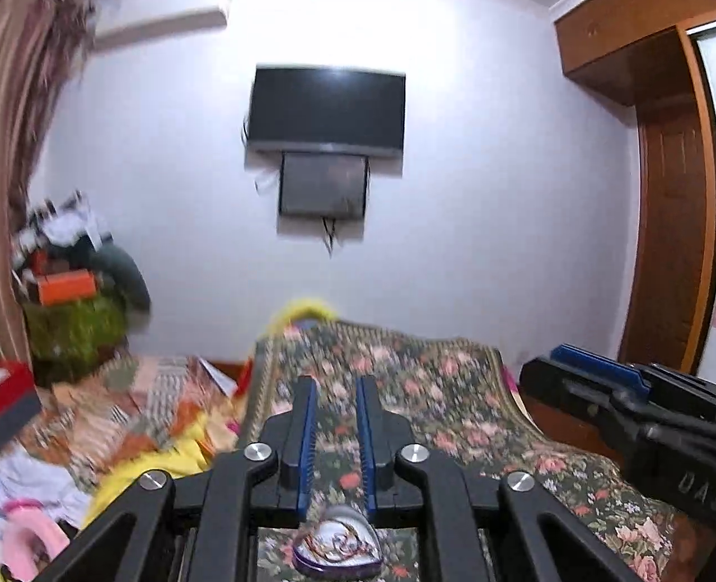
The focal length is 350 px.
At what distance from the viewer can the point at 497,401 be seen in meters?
0.885

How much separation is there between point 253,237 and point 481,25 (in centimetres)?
177.8

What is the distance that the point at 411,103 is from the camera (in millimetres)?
1521

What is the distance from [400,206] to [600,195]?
1358mm

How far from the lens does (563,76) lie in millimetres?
1559

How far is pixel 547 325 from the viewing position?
1.853 meters

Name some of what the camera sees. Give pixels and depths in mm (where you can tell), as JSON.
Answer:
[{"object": "wooden door", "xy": [674, 231]}, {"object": "bed", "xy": [450, 387], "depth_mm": 884}]

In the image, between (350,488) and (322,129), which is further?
(322,129)

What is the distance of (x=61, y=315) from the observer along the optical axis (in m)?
1.072

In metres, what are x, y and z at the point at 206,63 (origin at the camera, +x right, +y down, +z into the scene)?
(-0.757, -1.179, 1.359)

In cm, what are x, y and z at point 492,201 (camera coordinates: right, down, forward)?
(70.3, -46.7, 166.0)

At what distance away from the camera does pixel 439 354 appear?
98.0 centimetres

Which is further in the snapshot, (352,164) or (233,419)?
(352,164)

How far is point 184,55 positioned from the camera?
1.331 meters

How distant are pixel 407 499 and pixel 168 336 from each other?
1856 millimetres

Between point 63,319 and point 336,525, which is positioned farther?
point 63,319

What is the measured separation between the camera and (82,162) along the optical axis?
134.7cm

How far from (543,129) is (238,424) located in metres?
2.028
